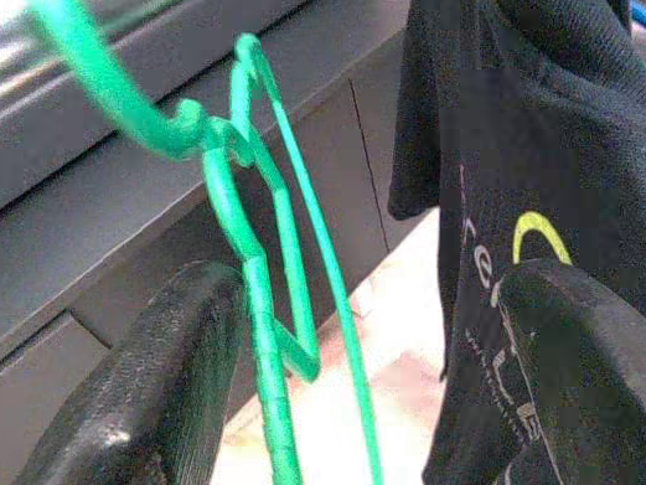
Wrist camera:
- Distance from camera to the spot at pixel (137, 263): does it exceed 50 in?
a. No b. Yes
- a
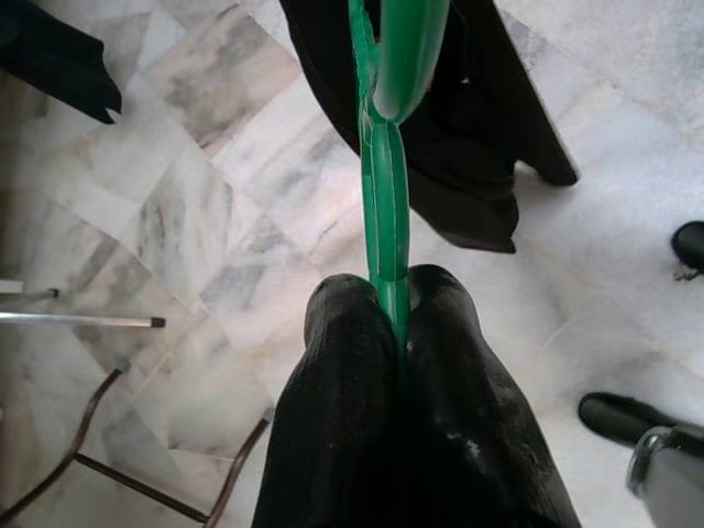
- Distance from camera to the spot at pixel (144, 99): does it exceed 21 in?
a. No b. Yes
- b
